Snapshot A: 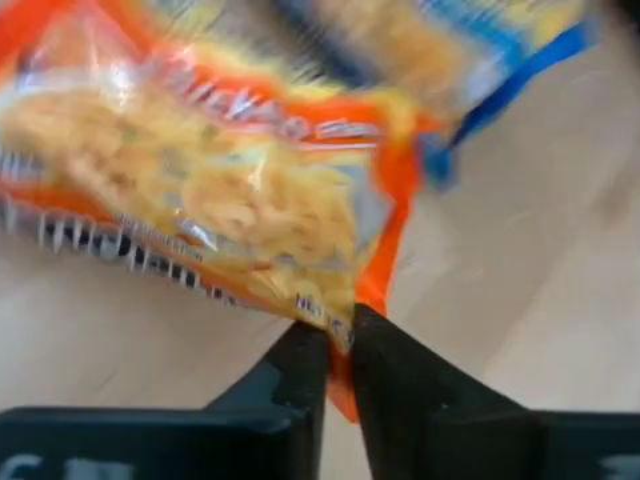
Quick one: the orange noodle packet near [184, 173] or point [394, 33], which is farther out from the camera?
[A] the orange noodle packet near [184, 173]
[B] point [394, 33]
B
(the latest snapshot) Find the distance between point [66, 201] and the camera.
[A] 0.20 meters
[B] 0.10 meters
B
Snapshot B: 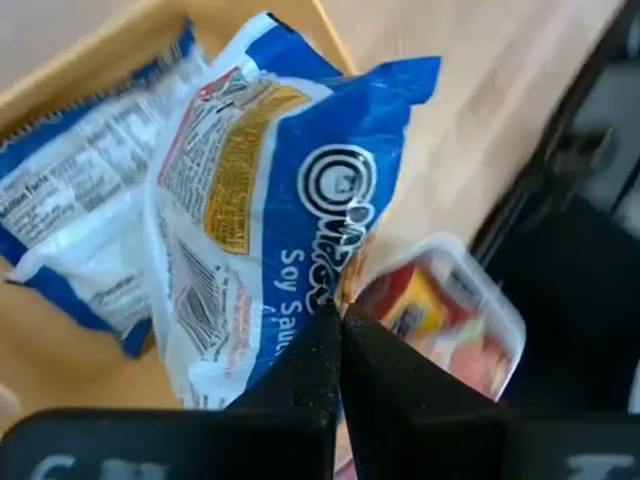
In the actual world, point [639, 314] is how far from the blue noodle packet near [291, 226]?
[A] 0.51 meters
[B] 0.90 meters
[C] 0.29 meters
B
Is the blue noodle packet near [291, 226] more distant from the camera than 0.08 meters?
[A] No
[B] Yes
B
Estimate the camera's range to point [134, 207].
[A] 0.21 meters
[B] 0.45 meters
A
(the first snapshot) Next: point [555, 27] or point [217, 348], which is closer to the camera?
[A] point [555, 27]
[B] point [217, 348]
B
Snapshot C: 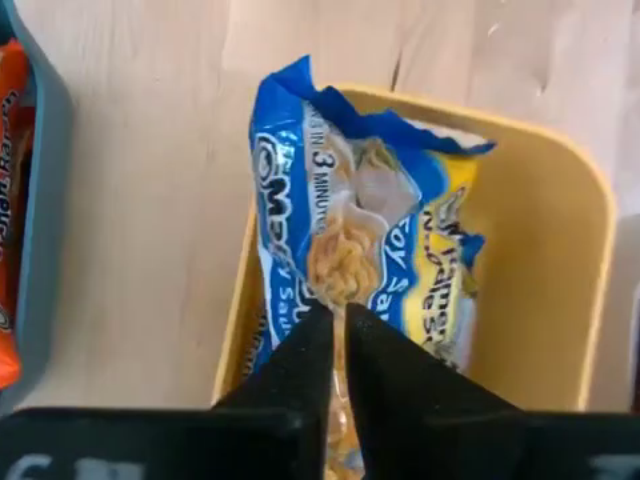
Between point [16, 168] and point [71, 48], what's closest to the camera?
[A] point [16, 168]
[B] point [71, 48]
A
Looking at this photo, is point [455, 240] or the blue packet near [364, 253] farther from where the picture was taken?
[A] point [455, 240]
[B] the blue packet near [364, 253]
A
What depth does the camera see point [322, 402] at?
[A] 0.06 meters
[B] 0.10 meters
A
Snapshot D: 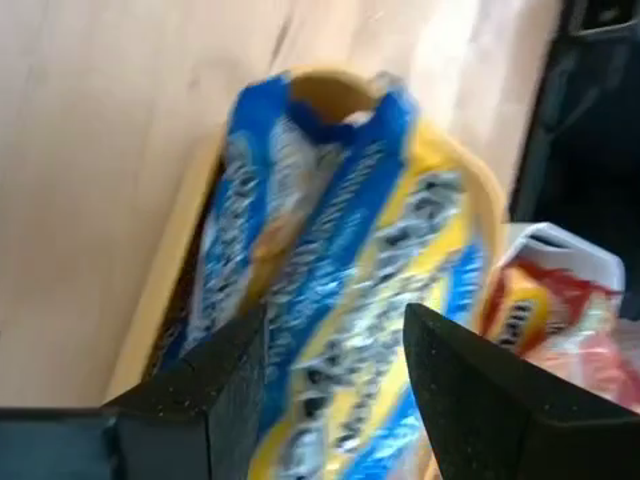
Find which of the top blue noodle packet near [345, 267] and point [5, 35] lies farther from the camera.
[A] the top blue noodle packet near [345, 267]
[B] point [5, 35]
B
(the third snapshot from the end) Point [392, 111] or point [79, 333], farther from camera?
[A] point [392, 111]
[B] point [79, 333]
B
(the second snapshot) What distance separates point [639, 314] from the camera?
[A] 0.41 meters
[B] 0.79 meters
B
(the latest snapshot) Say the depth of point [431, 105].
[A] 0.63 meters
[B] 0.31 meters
B
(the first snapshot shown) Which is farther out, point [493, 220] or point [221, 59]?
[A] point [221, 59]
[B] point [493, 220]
B
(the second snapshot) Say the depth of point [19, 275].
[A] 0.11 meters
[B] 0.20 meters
B
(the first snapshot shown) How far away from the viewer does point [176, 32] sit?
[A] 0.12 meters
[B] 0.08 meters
A
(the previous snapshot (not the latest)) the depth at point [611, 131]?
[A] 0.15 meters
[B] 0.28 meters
B
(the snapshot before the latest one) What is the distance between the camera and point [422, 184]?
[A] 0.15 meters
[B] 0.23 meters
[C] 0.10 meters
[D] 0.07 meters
A
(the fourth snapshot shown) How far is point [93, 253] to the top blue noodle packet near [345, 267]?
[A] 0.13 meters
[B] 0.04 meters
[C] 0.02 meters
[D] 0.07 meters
A
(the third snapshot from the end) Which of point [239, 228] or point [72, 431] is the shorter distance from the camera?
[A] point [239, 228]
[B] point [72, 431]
B
